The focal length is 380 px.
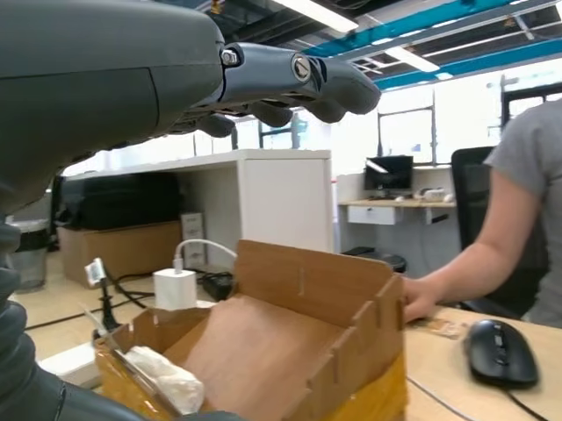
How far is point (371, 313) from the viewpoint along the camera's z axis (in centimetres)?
23.0

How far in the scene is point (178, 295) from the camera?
0.418 meters

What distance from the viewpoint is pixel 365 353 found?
8.99 inches

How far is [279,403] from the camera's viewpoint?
0.243 meters

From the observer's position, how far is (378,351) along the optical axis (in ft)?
0.781
